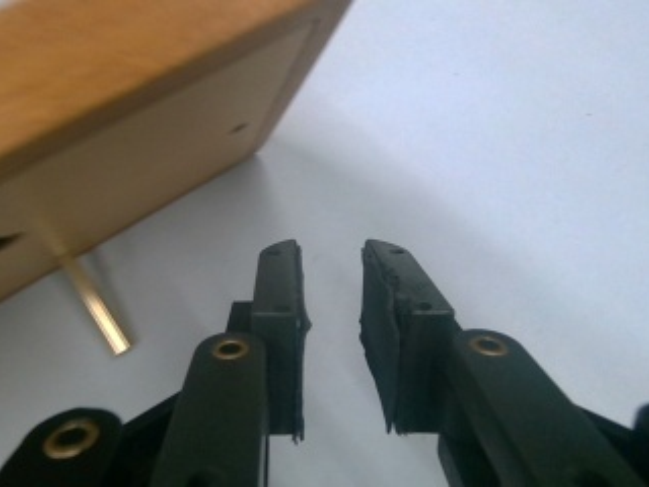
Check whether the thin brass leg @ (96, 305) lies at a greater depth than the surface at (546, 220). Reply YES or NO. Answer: NO.
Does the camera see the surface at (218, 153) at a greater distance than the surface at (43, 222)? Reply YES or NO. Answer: YES.
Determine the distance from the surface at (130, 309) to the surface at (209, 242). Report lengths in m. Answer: 0.040
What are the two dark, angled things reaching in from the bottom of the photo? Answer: They look like the two fingers of the gripper the camera is mounted on.
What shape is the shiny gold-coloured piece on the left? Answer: A thin, straight rod.
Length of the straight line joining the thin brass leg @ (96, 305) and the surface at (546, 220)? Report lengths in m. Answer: 0.181
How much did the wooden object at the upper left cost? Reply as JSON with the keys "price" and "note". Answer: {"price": null, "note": "The photo doesn't show what the wooden object cost."}
